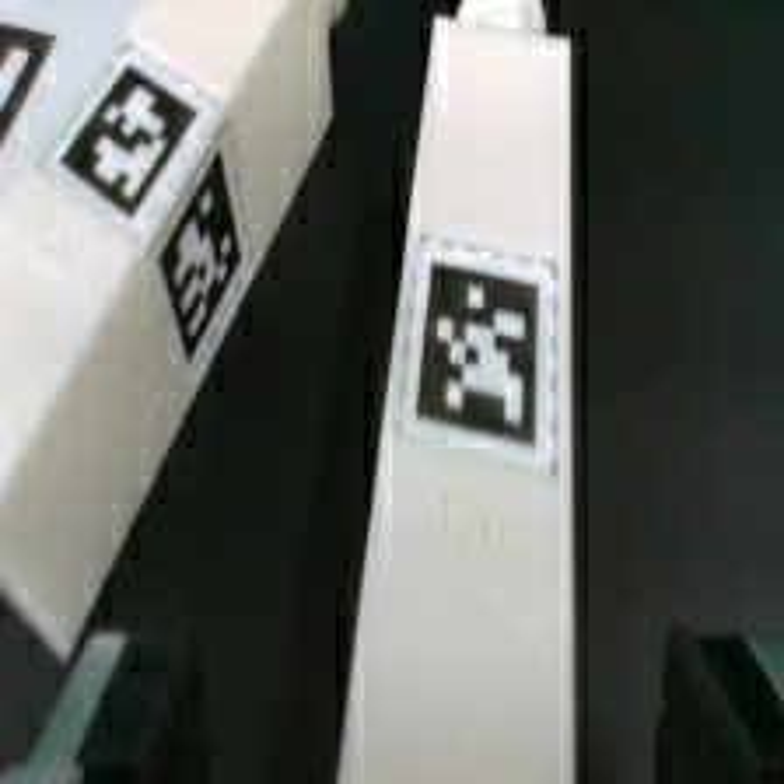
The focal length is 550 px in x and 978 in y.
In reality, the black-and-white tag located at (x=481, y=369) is 2.4 cm wide.
